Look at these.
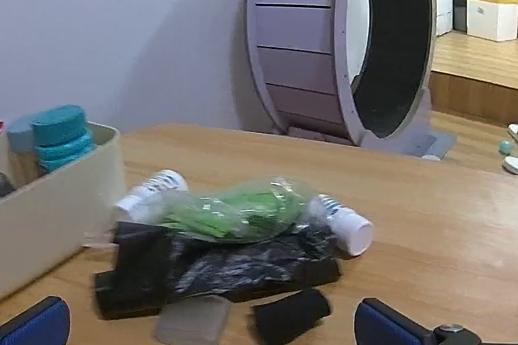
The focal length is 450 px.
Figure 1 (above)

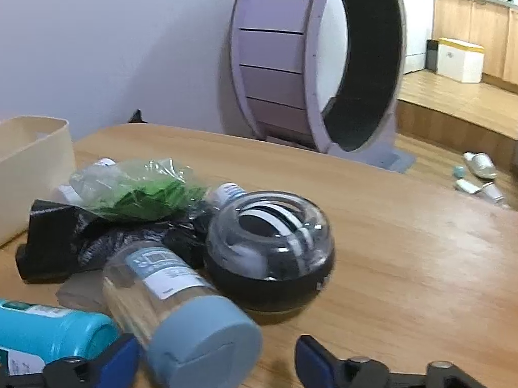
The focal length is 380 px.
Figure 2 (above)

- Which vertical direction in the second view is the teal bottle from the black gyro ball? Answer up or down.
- Down.
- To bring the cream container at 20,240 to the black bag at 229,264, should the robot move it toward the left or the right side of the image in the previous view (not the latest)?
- Right.
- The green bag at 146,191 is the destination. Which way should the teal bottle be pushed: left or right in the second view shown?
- Right.
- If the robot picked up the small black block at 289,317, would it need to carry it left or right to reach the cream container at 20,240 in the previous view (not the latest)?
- Left.
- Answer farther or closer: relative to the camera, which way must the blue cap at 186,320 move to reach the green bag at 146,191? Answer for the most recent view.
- Farther.
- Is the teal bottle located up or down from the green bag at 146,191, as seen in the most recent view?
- Down.
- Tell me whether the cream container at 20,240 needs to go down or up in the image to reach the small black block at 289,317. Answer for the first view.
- Down.
